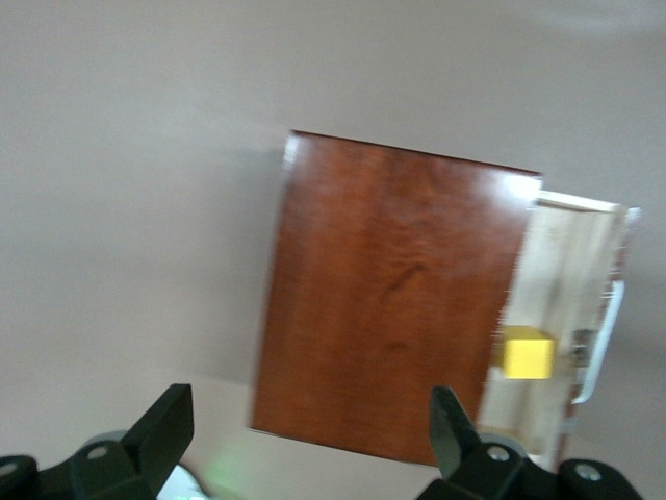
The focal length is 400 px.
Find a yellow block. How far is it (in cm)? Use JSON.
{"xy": [528, 356], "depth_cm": 48.1}
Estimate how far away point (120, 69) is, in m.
0.635
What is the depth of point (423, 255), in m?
0.423
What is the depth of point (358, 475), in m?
0.698
